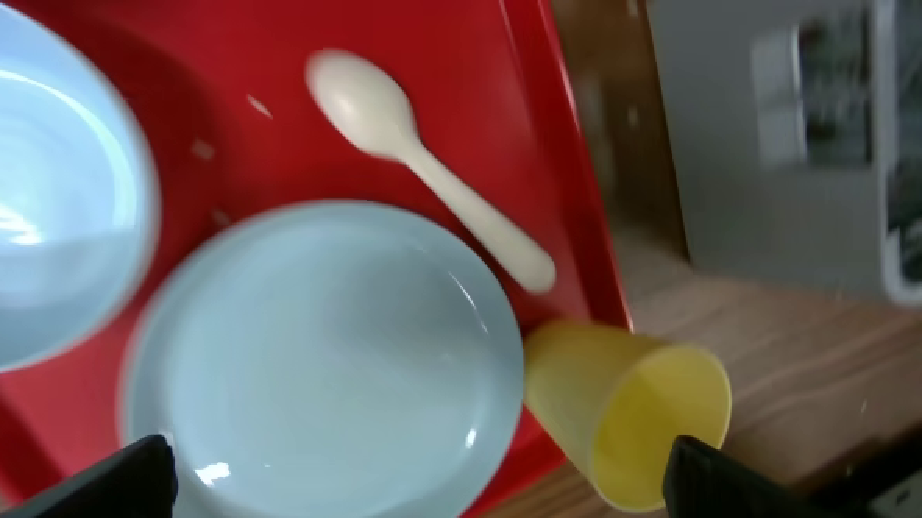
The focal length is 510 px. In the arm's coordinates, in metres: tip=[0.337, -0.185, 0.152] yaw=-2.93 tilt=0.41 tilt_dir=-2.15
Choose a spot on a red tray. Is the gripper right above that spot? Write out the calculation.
Red tray: pixel (195, 56)
Going straight down, the gripper lands at: (326, 300)
Error right in the image ~ -0.050 m
Error up in the image ~ 0.105 m
Image right, in the arm's axes = (cos(yaw), sin(yaw)) = (cos(-2.93), sin(-2.93)) = (-0.978, -0.210)
Image up, in the arm's axes = (-sin(yaw), cos(yaw)) = (0.210, -0.978)
Move = error right * image right + error up * image up = -0.050 * (-0.978, -0.210) + 0.105 * (0.210, -0.978) = (0.071, -0.092) m
New position = tip + move = (0.337, -0.185) + (0.071, -0.092) = (0.408, -0.277) m
Length of the move = sqrt(0.071**2 + (-0.092)**2) = 0.116 m
Lined up (within 0.02 m)? 0.116 >= 0.02, so no
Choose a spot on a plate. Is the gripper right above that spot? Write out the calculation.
Plate: pixel (323, 376)
Going straight down, the gripper lands at: (326, 300)
Error right in the image ~ -0.002 m
Error up in the image ~ -0.037 m
Image right, in the arm's axes = (cos(yaw), sin(yaw)) = (cos(-2.93), sin(-2.93)) = (-0.978, -0.210)
Image up, in the arm's axes = (-sin(yaw), cos(yaw)) = (0.210, -0.978)
Move = error right * image right + error up * image up = -0.002 * (-0.978, -0.210) + (-0.037) * (0.210, -0.978) = (-0.006, 0.037) m
New position = tip + move = (0.337, -0.185) + (-0.006, 0.037) = (0.331, -0.148) m
Length of the move = sqrt((-0.006)**2 + 0.037**2) = 0.037 m
Lined up (within 0.02 m)? 0.037 >= 0.02, so no
